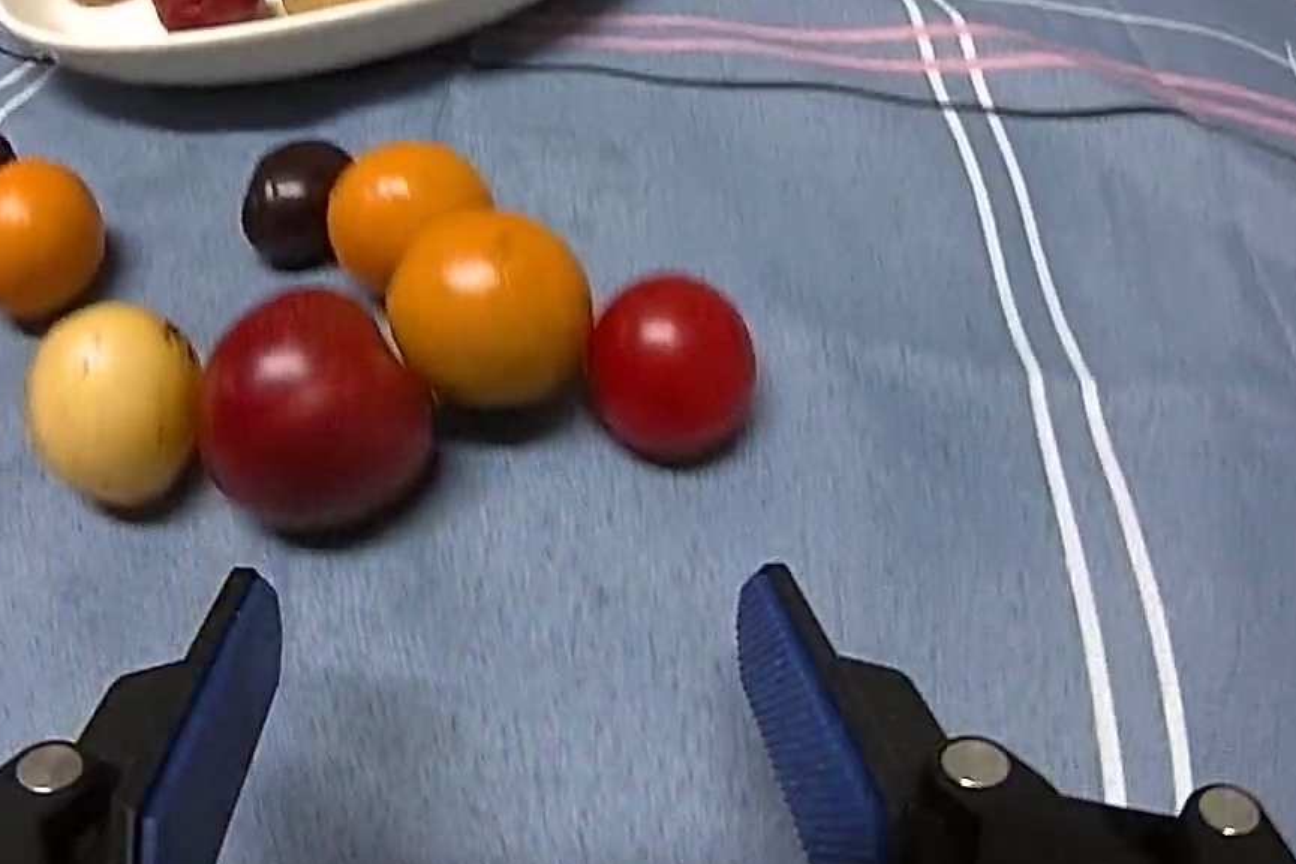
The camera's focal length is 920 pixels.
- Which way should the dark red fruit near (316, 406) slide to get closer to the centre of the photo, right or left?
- right
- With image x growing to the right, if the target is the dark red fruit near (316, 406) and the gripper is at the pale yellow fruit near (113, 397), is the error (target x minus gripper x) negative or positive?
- positive
